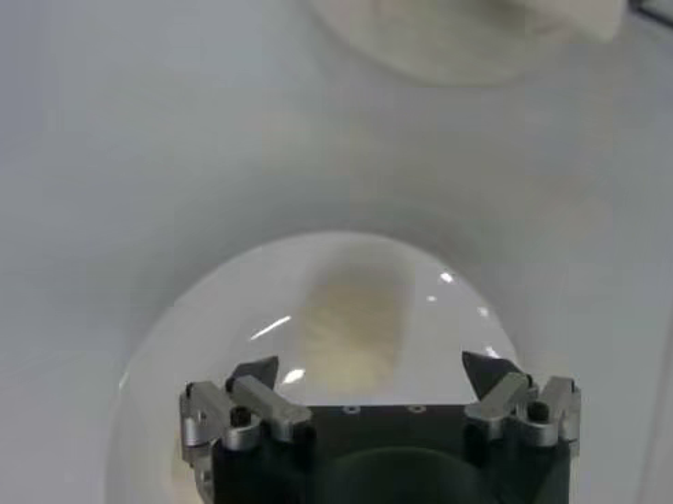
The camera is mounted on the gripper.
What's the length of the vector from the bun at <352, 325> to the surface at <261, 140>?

around 15.0 centimeters

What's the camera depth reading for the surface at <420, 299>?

around 34.3 centimeters

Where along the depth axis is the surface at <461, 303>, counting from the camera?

around 34.4 centimeters

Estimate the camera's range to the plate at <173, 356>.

around 30.7 centimeters

